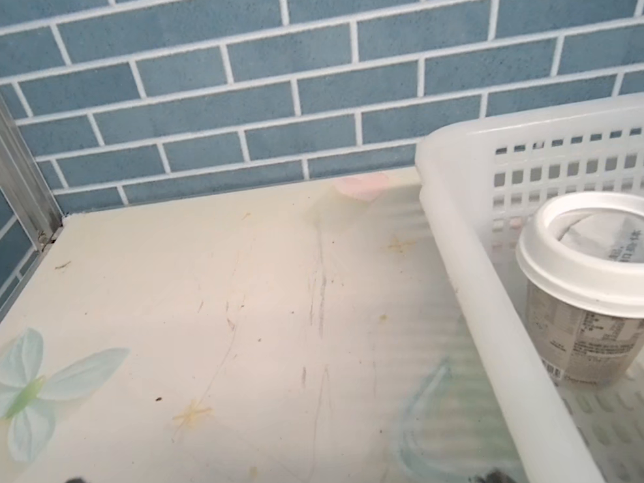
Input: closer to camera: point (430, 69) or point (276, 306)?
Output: point (276, 306)
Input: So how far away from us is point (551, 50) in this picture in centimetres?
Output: 42.2
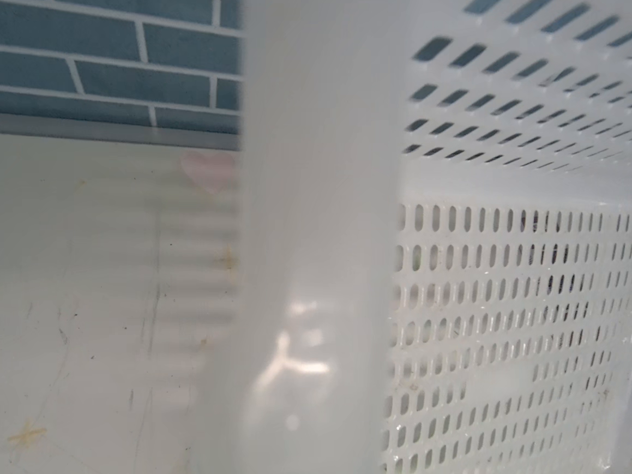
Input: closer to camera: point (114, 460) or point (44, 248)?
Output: point (114, 460)
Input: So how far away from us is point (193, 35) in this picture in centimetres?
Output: 31.6
